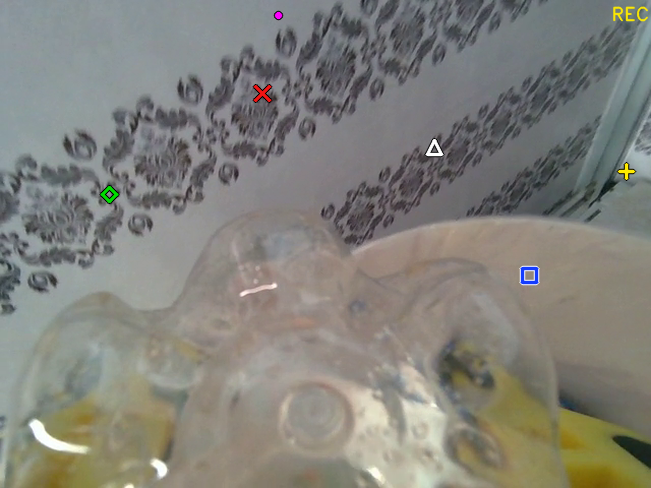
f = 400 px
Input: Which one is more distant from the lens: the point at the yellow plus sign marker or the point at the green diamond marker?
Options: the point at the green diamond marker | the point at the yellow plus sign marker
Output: the point at the yellow plus sign marker
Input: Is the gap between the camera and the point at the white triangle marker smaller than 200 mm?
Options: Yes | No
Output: No
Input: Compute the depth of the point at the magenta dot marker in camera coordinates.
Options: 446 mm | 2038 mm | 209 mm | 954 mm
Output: 209 mm
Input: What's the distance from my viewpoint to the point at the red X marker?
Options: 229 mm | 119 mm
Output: 229 mm
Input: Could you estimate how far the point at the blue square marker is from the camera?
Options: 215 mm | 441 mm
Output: 215 mm
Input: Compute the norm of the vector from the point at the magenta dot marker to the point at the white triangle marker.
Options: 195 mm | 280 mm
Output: 195 mm
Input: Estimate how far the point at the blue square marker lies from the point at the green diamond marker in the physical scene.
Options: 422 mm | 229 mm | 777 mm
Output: 229 mm
